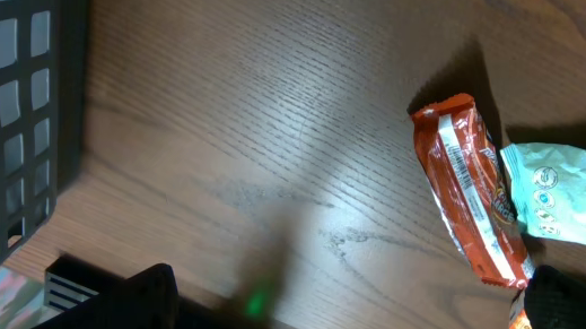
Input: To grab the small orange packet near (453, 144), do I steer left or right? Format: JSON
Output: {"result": "right"}
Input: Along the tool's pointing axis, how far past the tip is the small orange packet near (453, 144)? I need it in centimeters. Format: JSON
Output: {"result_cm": 14.1}
